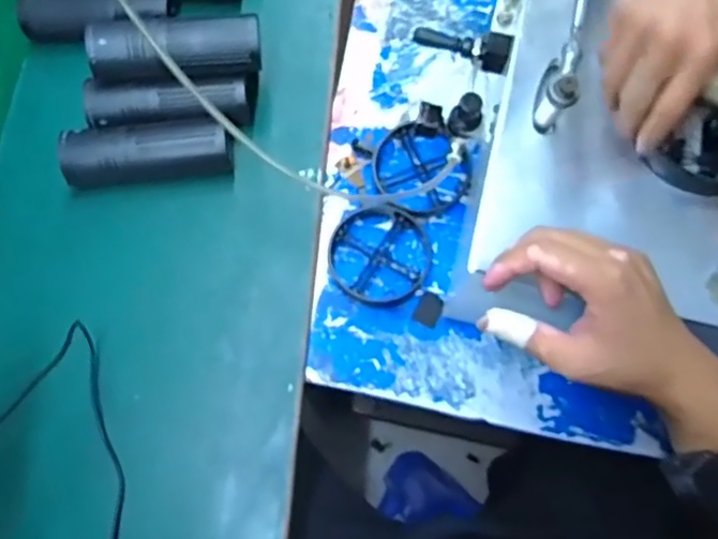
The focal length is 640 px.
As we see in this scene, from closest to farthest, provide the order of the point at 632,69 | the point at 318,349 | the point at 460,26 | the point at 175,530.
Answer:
the point at 632,69, the point at 175,530, the point at 318,349, the point at 460,26

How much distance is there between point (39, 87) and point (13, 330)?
10.94 inches

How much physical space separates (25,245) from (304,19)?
39.0 cm

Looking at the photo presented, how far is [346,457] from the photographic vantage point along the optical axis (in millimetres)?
1252

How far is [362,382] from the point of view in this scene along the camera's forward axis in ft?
2.017

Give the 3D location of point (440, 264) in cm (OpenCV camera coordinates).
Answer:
(8.0, -0.7, 65.2)

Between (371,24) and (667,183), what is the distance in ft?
1.265

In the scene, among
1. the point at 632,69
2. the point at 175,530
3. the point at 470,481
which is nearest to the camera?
the point at 632,69

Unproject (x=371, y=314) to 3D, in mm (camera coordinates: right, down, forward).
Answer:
(10, 42, 635)

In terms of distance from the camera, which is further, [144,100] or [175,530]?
[144,100]

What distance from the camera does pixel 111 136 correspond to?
0.607 meters

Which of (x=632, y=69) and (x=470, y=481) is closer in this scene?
(x=632, y=69)

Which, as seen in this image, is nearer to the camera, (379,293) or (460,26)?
(379,293)

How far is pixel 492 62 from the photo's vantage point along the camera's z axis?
59.9 centimetres

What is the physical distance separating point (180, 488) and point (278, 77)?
42.9cm

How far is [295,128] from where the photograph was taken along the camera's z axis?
0.682 m

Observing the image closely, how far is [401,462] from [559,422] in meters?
0.773

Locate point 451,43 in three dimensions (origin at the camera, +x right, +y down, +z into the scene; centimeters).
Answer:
(8.7, -21.6, 60.9)

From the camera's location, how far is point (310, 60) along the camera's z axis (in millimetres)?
704

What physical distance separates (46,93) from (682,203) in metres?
0.628

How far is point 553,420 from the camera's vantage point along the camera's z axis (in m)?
0.610

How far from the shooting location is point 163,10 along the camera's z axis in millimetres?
662

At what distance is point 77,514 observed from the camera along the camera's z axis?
1.792 feet
